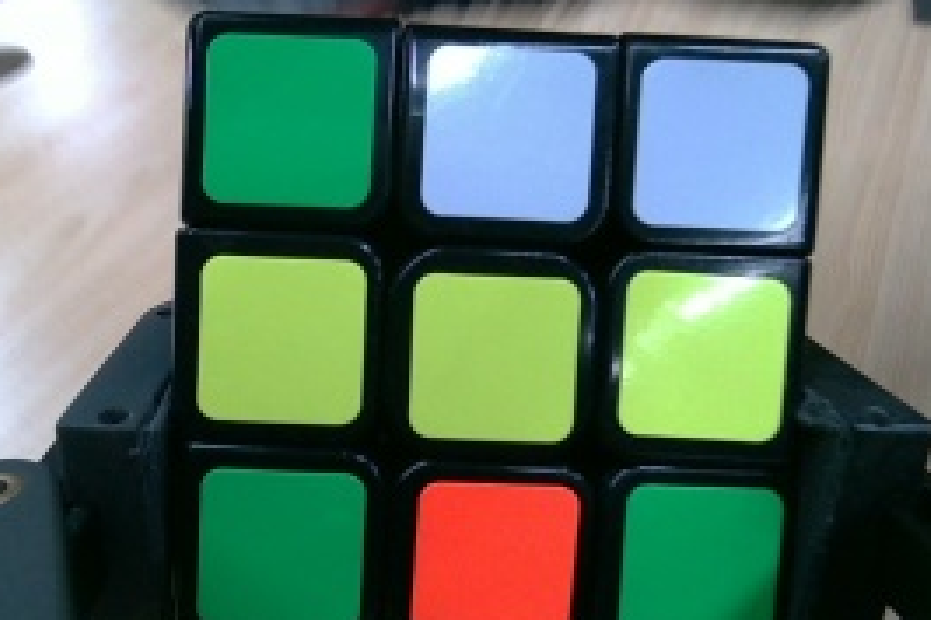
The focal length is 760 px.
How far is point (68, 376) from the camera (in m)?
0.24
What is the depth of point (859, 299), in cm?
23.4
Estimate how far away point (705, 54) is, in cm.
7.3
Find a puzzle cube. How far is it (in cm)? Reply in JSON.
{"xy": [498, 334], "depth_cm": 7.6}
